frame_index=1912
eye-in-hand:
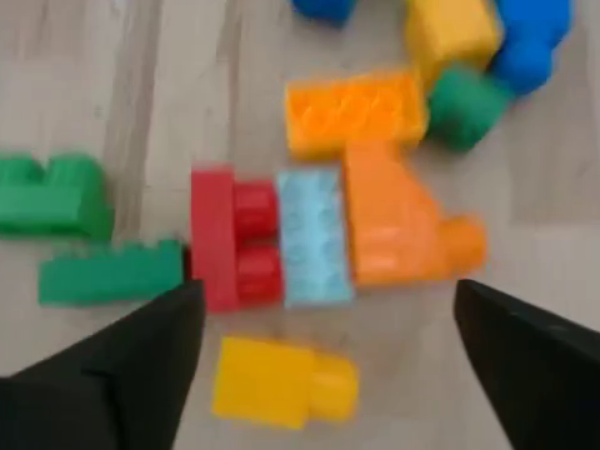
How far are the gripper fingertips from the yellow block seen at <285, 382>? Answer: Close to 7 centimetres.
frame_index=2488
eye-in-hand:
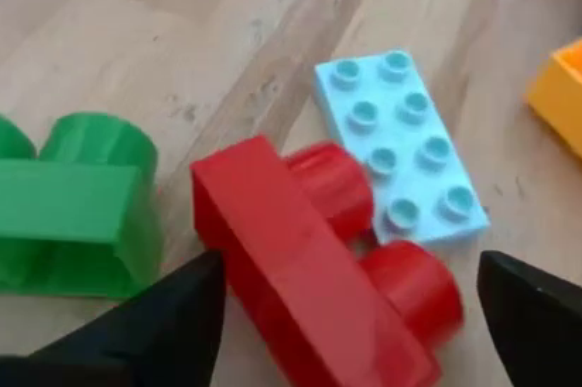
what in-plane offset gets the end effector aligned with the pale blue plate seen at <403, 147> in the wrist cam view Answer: Move 1 centimetre right and 2 centimetres up to align with the pale blue plate seen at <403, 147>.
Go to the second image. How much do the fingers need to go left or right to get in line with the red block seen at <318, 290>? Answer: Roughly 1 centimetre left.
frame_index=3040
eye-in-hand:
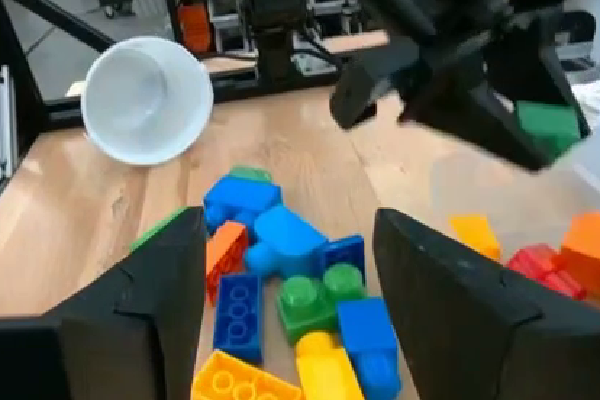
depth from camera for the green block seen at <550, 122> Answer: Depth: 25 centimetres.
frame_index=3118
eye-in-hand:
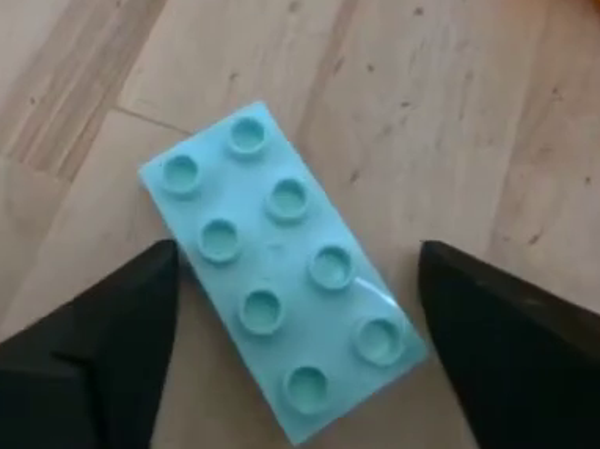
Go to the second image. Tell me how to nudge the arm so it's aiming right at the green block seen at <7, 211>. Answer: Needs 7 centimetres left and 2 centimetres up to point at the green block seen at <7, 211>.
